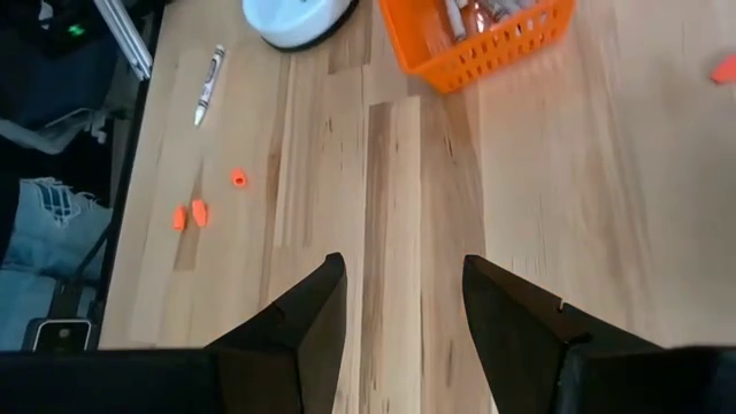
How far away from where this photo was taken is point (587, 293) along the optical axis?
8.18 inches

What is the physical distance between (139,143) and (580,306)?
1.584ft

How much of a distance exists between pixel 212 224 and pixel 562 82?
0.317 metres

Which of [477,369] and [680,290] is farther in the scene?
[477,369]

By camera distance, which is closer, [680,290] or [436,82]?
[680,290]

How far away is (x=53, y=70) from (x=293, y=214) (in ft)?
5.197

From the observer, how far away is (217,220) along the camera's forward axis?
1.162ft

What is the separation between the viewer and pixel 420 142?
277 mm

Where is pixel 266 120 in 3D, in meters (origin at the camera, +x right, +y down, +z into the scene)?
(-0.104, -0.083, 0.356)

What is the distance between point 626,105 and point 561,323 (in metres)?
0.211

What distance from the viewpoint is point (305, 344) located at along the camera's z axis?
0.061m

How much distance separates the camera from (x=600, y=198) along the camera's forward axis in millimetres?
215

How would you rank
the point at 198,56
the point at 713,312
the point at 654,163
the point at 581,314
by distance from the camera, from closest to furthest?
1. the point at 581,314
2. the point at 713,312
3. the point at 654,163
4. the point at 198,56

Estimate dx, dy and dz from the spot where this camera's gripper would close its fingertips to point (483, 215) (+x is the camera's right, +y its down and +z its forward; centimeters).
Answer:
(6.0, -1.3, 13.4)

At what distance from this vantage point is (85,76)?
4.082 ft

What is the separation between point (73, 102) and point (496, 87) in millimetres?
1499

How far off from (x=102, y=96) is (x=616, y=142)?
1576 mm

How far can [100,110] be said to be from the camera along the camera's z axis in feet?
4.350

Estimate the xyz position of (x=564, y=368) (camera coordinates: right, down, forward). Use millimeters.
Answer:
(30, 26, 59)

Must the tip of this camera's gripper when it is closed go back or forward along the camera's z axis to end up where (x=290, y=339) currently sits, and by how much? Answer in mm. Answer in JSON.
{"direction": "back", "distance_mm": 50}

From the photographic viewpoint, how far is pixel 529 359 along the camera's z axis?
69 mm

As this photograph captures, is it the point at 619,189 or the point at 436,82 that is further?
the point at 436,82

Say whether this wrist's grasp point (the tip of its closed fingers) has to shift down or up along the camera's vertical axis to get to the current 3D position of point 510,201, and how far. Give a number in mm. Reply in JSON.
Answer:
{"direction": "up", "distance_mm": 21}

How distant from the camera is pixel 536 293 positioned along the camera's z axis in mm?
78

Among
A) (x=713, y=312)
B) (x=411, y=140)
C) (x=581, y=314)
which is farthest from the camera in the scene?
(x=411, y=140)

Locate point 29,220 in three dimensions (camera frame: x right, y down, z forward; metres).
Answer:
(-0.818, 0.033, 0.870)

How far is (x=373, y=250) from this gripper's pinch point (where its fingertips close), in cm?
16.5
